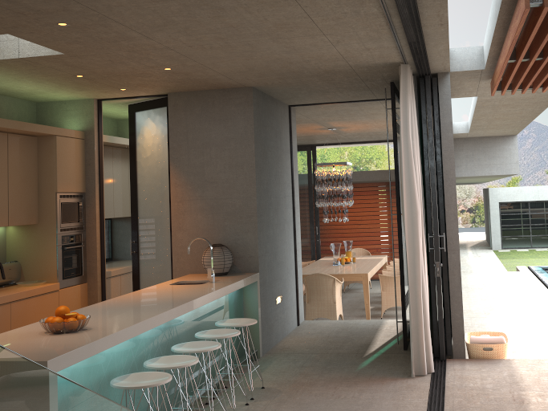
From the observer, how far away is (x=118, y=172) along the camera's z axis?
9.65m

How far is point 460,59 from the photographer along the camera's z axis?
7.26 meters

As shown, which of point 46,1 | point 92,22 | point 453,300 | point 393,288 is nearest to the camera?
point 46,1

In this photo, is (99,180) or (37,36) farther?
(99,180)

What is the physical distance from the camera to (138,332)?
16.1 feet

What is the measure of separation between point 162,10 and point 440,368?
4383mm

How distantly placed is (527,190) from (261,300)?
26.0 m

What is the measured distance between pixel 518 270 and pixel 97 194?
1248cm

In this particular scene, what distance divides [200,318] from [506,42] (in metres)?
3.57

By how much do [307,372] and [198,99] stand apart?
319cm

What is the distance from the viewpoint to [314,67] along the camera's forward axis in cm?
676

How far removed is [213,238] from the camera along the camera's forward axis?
7.97 meters

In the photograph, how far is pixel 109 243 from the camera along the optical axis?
10509 mm

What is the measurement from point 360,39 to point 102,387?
320 centimetres

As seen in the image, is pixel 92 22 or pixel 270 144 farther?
pixel 270 144

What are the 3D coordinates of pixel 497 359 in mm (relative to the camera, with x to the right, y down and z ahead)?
(2273, 1555, 7236)

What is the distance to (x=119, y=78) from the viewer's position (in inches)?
277

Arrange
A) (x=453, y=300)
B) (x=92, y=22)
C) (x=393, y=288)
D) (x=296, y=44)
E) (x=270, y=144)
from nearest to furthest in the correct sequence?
(x=92, y=22) → (x=296, y=44) → (x=453, y=300) → (x=270, y=144) → (x=393, y=288)

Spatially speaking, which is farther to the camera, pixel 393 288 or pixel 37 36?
pixel 393 288

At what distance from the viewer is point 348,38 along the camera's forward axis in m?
5.58

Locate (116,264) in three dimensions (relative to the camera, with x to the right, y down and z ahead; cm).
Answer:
(-212, 79, 981)

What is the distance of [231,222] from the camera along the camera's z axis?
26.0ft

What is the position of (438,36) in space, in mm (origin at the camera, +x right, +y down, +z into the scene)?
(1330, -1364, 5590)
